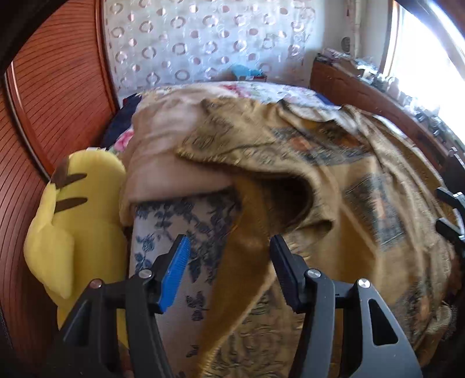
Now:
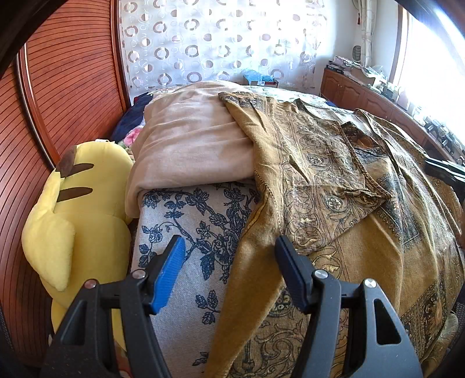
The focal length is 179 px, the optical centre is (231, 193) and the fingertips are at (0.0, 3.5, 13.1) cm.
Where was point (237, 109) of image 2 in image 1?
[219, 116]
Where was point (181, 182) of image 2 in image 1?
[169, 193]
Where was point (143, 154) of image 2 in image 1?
[132, 168]
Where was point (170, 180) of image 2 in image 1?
[159, 192]
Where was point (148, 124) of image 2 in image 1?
[136, 135]
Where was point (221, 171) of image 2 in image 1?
[204, 181]
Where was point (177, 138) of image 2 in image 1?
[163, 150]
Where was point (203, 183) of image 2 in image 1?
[189, 194]
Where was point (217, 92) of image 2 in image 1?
[200, 98]
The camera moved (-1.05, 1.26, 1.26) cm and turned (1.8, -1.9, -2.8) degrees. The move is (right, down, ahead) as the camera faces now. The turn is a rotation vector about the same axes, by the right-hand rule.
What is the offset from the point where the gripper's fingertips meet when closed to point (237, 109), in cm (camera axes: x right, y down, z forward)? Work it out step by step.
In image 1: (219, 116)
Lens distortion: too large to triangulate
Depth ~ 20.4 cm
Right of the camera ~ 0.8 cm
Down from the camera ~ -10.3 cm
Offset = (right, down, depth) - fingertips = (0.8, -10.3, 20.4) - (0.0, 3.5, 13.1) = (0.8, -13.8, 7.3) cm
Between the fingers? no
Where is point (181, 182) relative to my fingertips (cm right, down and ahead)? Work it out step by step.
In image 1: (169, 193)
Lens distortion: small
Corrected for the turn = (169, 193) rotated by (-1.8, 1.9, 2.8) degrees = (175, 196)
Shift in y = 196 - 182 = 14 px
Pixels from centre = 196 - 193 = 3 px
Depth = (focal length * move down - pixels from centre * move ahead) / shift = (179 * 1.26 - 3 * 1.26) / 14 = (225.54 - 3.78) / 14 = 221.76 / 14 = 15.8 cm
Right of the camera = (x - centre x) * depth / focal length = (181 - 231) * 15.8 / 179 = -4.4 cm
Down from the camera = (y - centre y) * depth / focal length = (182 - 193) * 15.8 / 179 = -1.0 cm
Offset = (right, down, depth) - fingertips = (-4.4, -1.0, 15.8) - (0.0, 3.5, 13.1) = (-4.4, -4.5, 2.7) cm
Between the fingers? no
